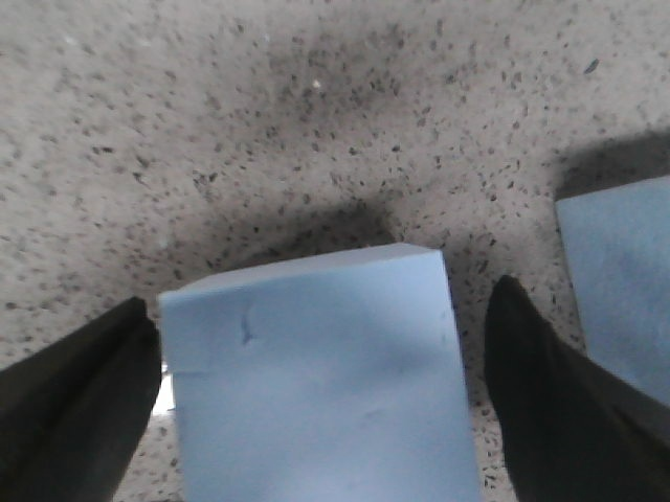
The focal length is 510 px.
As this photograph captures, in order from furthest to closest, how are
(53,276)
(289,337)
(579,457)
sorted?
(53,276) > (289,337) > (579,457)

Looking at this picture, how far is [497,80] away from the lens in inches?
6.55

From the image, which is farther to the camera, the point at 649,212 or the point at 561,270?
the point at 561,270

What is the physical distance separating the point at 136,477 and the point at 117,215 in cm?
8.1

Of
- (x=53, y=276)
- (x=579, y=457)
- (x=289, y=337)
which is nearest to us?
(x=579, y=457)

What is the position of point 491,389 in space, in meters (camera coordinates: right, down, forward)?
(0.031, 0.032, 0.103)

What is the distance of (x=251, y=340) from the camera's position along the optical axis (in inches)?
4.03

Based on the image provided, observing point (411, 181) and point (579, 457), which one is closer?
point (579, 457)

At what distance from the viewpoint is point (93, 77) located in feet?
0.527

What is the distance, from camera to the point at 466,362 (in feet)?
0.538

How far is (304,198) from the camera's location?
0.534 feet

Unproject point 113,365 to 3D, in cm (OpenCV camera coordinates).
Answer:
(-3.6, 2.2, 8.4)

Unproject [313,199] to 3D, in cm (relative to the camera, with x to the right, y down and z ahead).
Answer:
(-0.7, -0.9, 16.3)

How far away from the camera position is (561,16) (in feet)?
0.550

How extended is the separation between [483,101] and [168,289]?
0.116 m

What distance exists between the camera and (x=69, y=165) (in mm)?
160

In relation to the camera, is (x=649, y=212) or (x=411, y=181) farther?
(x=411, y=181)

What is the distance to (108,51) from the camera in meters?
0.161

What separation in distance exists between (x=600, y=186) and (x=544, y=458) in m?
0.110

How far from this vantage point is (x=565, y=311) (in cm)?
16.5

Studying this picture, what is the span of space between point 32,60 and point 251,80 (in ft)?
0.221

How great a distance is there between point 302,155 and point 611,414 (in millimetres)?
115

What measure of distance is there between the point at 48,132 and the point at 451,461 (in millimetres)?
147
